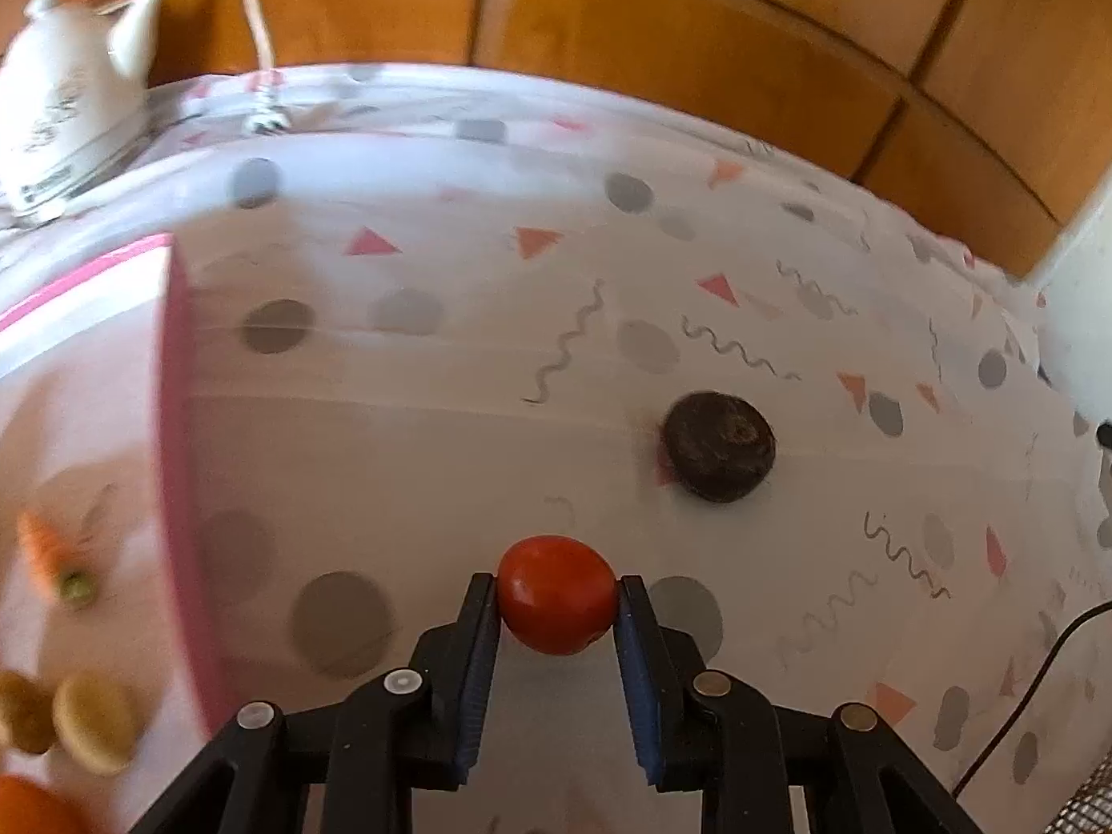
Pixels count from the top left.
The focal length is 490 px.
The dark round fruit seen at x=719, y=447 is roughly 1.6 in across.
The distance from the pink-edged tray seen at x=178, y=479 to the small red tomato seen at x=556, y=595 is 4.5 in.
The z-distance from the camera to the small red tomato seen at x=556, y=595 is 4.0 in.
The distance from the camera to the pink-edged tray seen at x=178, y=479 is 4.5 in.
